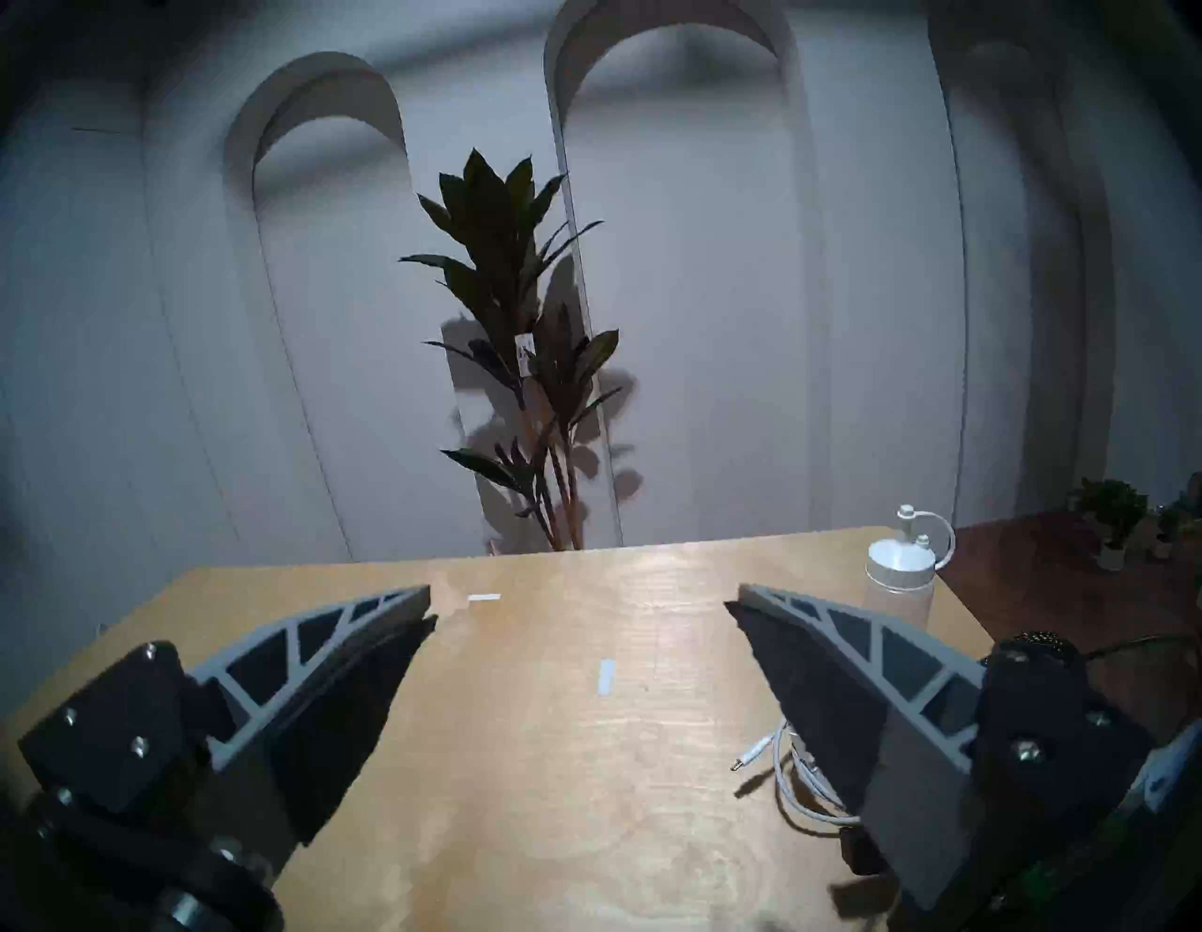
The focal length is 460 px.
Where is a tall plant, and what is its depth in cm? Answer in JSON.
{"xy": [490, 215], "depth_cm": 114.9}
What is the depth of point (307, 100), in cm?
147.4
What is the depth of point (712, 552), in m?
0.588
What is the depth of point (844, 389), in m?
1.493
